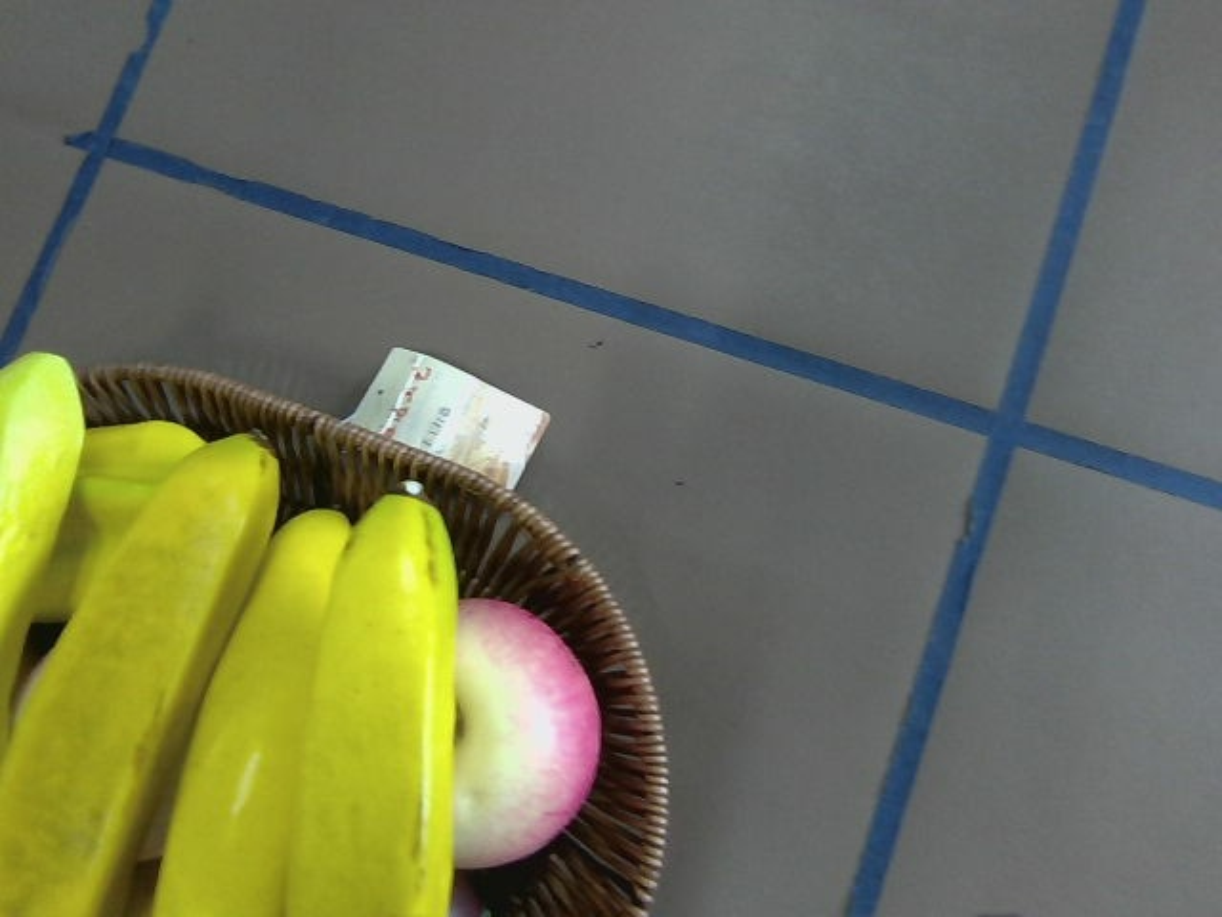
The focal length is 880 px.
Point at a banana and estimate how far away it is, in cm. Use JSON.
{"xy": [371, 849], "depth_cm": 21.5}
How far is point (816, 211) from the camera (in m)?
0.357
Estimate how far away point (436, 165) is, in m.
0.376
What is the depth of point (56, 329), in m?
0.381
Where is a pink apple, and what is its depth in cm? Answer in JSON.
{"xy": [527, 705], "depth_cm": 26.4}
